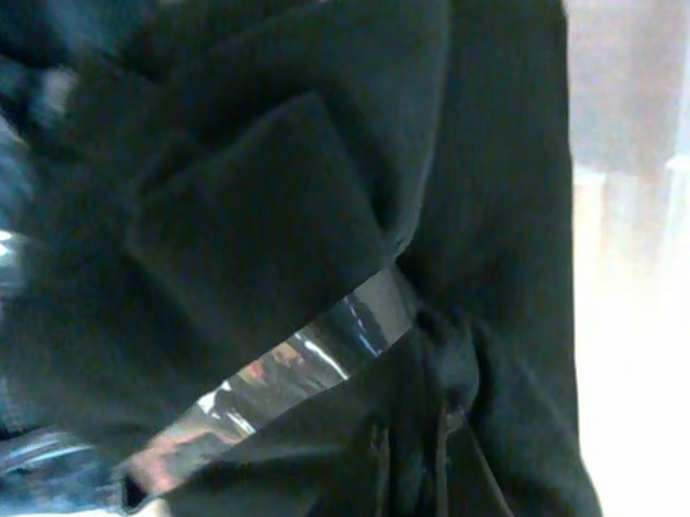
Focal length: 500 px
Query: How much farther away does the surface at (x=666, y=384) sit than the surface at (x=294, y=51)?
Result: 0.099 m
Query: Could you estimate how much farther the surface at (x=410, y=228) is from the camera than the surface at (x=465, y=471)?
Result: 0.095 m
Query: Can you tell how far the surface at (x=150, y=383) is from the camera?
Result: 0.169 m
